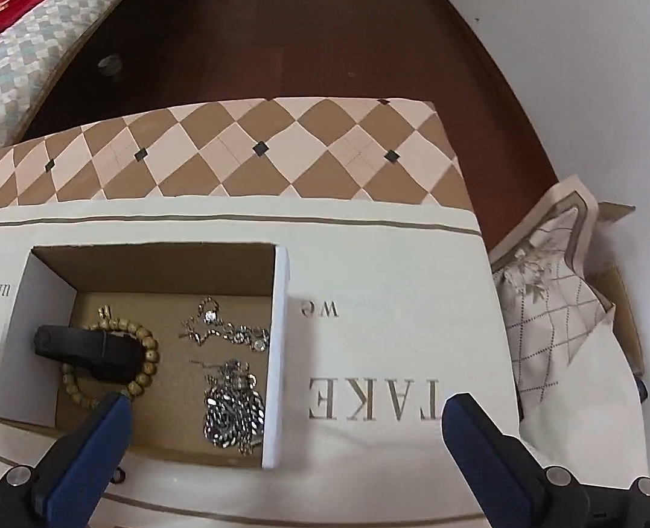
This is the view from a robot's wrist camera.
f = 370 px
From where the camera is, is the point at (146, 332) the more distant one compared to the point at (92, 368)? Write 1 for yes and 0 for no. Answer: 1
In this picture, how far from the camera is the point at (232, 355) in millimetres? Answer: 242 millimetres
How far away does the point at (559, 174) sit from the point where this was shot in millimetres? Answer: 836 millimetres
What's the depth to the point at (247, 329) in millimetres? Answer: 251 millimetres
